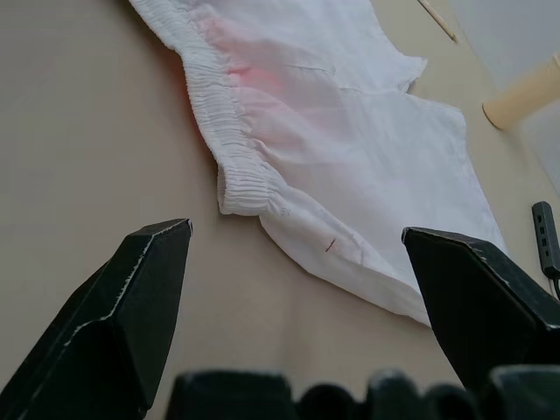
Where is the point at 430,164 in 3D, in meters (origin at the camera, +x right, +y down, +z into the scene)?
(0.146, -0.043, 0.324)

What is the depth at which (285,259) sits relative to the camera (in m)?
0.195

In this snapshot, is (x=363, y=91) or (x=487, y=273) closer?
(x=487, y=273)

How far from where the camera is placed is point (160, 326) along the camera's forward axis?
2.84 inches

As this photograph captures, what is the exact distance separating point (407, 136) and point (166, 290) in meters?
0.295

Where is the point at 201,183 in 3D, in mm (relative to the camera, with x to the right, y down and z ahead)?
(-40, -14, 188)

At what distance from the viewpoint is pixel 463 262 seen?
0.232 feet

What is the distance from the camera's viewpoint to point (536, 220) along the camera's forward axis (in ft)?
1.485

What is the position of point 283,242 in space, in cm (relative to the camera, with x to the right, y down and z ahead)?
(0.5, 1.8, 19.2)

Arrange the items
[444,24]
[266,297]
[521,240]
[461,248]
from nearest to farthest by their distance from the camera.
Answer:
[461,248] < [266,297] < [521,240] < [444,24]

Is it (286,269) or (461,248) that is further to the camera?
(286,269)

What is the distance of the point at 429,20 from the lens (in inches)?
23.97

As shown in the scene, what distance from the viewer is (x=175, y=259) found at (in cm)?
8.6

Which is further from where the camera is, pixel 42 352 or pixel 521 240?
pixel 521 240

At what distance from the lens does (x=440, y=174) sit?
1.070ft

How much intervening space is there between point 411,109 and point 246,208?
0.804ft

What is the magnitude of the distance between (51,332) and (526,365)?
0.077 m

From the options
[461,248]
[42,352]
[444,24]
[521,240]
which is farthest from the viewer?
[444,24]

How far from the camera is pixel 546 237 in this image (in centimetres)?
42.6

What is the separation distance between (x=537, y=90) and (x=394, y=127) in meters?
0.341

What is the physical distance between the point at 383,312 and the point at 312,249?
2.85 inches

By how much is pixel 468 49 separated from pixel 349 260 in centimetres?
66.7

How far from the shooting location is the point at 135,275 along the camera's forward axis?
63 mm
